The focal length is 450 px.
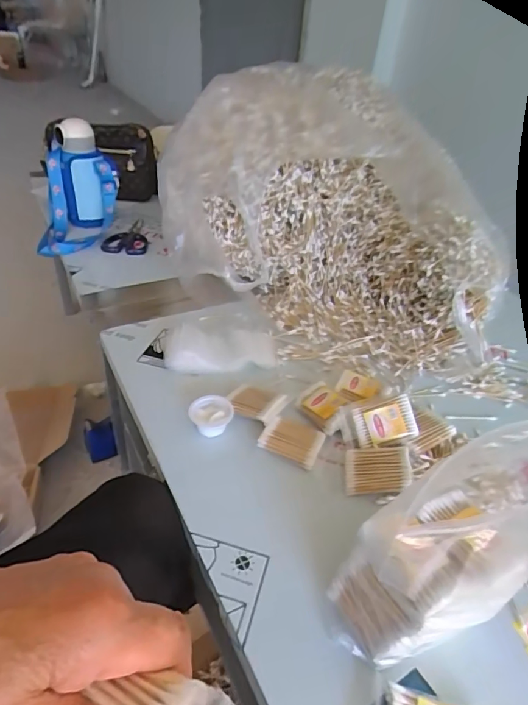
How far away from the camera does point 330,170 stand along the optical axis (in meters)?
0.79

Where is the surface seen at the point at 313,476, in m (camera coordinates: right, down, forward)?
(0.058, 0.145, 0.528)

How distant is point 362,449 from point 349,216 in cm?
45.5

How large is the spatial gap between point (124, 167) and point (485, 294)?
0.88 m

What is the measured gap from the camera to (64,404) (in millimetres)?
1146

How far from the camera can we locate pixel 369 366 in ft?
2.25

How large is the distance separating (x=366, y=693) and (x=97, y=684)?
0.29 m

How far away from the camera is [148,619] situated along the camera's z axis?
175 mm

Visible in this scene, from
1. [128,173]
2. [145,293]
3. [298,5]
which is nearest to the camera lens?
[145,293]

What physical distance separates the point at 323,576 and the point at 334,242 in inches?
22.66

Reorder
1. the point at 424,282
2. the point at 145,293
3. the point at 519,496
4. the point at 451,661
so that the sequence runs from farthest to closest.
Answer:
1. the point at 145,293
2. the point at 424,282
3. the point at 519,496
4. the point at 451,661

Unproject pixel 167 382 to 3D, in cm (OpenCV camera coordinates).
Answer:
(-13.6, 4.3, 63.8)

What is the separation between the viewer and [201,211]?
795mm

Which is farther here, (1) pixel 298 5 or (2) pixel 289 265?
(1) pixel 298 5

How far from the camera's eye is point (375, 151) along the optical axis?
0.64 m

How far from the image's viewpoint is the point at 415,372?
0.68m

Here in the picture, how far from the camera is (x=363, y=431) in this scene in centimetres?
55.1

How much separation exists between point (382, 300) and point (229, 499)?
43.5cm

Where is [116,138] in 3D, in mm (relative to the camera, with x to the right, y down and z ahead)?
(-344, -499, 1052)

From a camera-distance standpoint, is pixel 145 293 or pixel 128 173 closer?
pixel 145 293

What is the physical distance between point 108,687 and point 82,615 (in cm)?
3.3

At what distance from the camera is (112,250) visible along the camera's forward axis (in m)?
0.92

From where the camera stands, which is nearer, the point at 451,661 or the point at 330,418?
the point at 451,661
